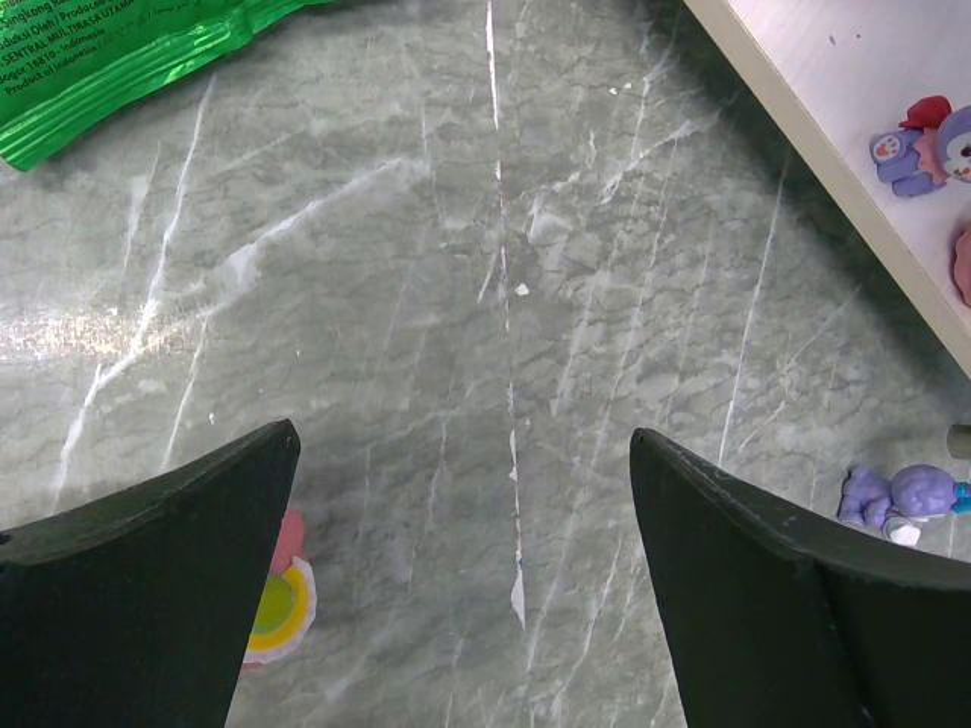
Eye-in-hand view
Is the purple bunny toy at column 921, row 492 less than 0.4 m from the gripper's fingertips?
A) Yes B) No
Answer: A
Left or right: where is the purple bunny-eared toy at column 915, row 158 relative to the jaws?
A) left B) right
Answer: B
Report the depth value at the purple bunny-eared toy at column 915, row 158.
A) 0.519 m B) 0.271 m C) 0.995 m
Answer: B
